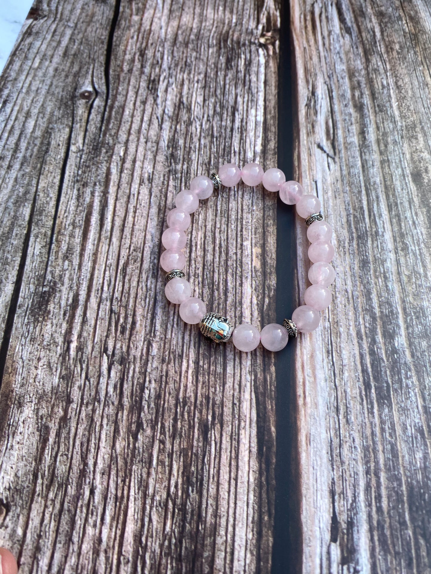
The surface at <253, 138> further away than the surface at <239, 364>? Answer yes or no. Yes.
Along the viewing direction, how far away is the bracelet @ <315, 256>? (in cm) 24.2 cm.
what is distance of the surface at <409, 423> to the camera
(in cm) 21.4 cm.
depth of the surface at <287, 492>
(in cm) 20.5 cm.
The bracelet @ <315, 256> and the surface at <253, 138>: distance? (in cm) 6.4 cm.
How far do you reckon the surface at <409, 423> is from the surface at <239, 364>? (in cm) 6.0 cm.
